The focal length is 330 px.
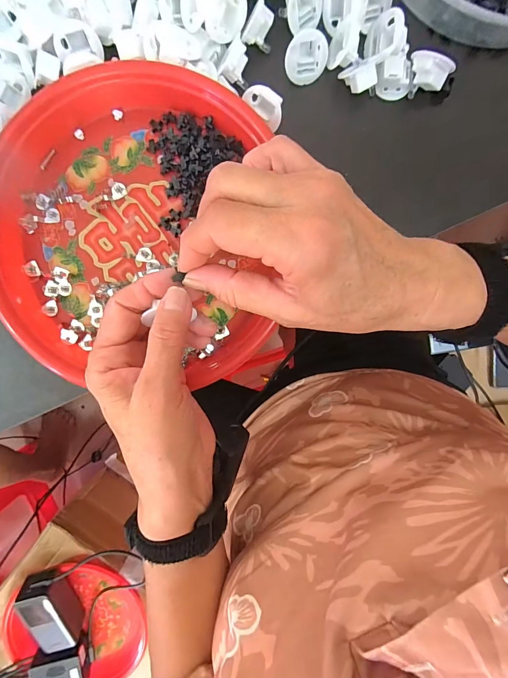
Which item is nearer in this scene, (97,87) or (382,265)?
(382,265)

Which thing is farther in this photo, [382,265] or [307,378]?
[307,378]

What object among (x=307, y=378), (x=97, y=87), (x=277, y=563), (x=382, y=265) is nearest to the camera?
(x=382, y=265)

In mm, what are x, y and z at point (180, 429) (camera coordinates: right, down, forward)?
(-40, 49, 180)

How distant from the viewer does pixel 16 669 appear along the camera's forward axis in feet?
1.845

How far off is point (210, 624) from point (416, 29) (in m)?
0.480

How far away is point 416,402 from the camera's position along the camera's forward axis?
1.005 feet

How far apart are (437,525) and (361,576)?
51 mm

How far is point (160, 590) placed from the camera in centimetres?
21.4

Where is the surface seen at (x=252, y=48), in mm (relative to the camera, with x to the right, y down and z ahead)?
(-1, -228, 260)

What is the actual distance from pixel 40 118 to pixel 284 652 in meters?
0.390

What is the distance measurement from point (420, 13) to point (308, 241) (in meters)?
0.274

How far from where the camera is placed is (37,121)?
25.1 cm

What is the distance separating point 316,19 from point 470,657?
0.392 meters

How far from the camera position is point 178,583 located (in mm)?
218

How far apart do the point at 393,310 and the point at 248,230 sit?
3.27 inches

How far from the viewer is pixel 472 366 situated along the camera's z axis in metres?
0.710

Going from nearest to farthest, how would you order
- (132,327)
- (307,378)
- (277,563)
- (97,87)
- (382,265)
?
1. (382,265)
2. (132,327)
3. (277,563)
4. (97,87)
5. (307,378)

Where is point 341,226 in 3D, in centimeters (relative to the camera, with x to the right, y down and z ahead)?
(3.6, -4.7, 13.7)

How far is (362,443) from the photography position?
27.3 centimetres

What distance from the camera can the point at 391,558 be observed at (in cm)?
18.1

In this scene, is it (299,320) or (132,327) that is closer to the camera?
(299,320)

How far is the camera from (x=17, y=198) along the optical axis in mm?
260
